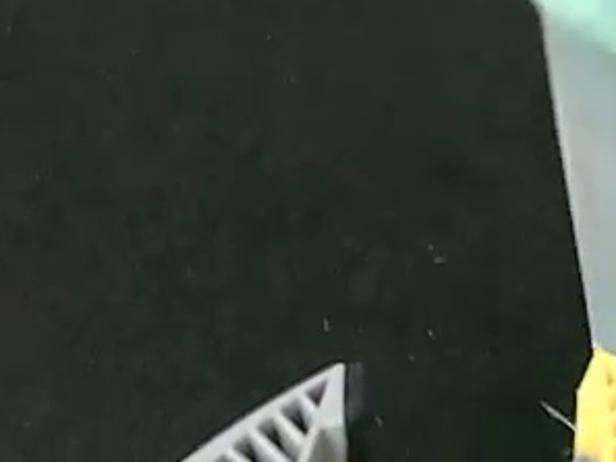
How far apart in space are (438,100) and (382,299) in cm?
8.1

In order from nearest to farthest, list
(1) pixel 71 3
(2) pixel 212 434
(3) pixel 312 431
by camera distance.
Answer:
(3) pixel 312 431, (2) pixel 212 434, (1) pixel 71 3

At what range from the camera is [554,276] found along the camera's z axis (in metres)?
0.278

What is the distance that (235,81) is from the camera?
13.21 inches

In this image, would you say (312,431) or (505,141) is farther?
(505,141)

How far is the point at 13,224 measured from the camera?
31.0 cm

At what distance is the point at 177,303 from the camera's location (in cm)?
28.7

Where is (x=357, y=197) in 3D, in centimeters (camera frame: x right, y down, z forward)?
(1.6, -1.1, 30.2)

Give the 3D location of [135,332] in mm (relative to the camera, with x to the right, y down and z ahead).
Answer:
(-50, 30, 283)

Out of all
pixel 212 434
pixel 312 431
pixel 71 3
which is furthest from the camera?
pixel 71 3

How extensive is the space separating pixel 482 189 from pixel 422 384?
7.1cm

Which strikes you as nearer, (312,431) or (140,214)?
(312,431)

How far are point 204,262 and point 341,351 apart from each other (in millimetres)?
53

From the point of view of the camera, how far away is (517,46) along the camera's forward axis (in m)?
0.334

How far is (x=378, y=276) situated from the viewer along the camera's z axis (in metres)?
0.285

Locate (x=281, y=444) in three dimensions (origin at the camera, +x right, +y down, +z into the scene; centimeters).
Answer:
(-0.3, 2.6, 11.7)

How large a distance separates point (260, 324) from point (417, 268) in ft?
0.165

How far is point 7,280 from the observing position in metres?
0.299

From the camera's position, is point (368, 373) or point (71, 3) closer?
point (368, 373)

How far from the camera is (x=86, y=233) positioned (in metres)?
0.305

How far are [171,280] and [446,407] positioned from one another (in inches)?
3.65

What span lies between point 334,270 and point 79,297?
0.251 ft

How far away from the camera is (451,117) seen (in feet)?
1.043
